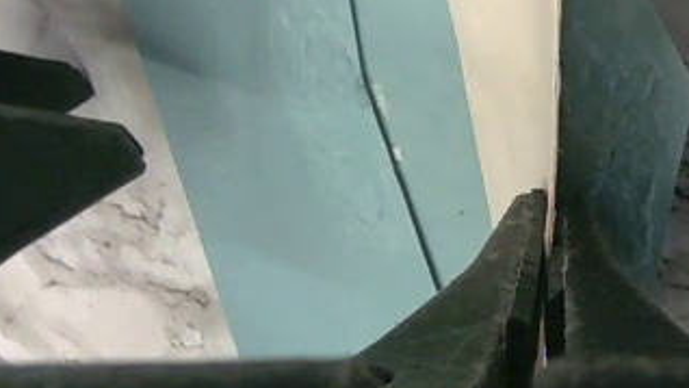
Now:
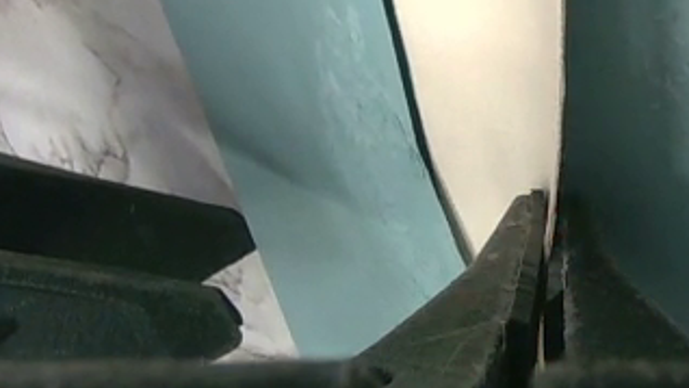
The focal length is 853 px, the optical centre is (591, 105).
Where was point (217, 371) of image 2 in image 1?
on the gripper
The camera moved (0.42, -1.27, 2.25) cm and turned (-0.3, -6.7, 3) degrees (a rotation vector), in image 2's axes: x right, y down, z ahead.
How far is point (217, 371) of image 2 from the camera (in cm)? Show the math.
Match in image 1: it moves with the camera, so can't triangulate
Estimated depth: about 3.4 cm
